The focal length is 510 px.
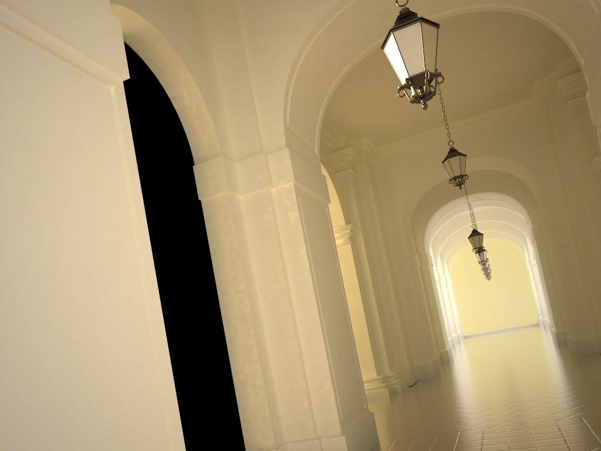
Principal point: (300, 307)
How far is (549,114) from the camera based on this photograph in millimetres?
12325

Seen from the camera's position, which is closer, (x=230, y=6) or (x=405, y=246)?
(x=230, y=6)

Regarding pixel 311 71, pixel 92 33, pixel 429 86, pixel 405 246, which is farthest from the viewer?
pixel 405 246

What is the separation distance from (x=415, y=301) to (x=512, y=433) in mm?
8052

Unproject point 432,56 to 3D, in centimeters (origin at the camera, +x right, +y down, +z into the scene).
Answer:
(108, -207, 422)

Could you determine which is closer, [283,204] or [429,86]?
[429,86]

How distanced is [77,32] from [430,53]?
268 cm

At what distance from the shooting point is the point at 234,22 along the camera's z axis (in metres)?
6.57

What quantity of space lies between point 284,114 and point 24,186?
14.8ft

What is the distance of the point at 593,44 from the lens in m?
5.78

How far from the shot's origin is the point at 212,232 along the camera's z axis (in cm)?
634

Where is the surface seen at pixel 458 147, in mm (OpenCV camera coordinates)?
(4238, -4312, 13822)

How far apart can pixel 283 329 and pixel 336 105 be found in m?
6.96

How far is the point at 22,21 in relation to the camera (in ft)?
9.04

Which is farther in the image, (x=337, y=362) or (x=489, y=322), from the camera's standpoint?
(x=489, y=322)

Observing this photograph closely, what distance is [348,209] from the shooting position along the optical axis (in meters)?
13.1

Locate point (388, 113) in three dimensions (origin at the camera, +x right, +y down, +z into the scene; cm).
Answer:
(209, -463, 1227)

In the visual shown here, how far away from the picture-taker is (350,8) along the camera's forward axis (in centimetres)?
637

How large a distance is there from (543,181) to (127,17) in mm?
11182

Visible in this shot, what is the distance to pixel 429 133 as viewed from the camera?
548 inches

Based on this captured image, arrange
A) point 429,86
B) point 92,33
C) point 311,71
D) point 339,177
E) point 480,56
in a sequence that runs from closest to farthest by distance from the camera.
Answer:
1. point 92,33
2. point 429,86
3. point 311,71
4. point 480,56
5. point 339,177

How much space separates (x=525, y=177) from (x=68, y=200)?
13.6 m

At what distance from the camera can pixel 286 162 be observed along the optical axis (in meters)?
6.38
